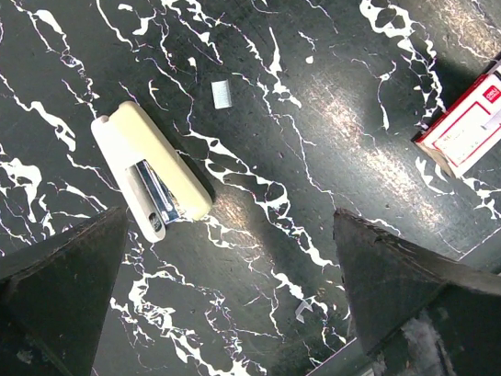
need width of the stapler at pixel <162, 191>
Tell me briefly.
That'd be about 50 mm.

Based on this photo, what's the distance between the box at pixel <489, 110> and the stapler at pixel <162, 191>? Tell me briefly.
It's about 245 mm.

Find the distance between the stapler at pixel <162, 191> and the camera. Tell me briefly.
Approximately 271 mm.

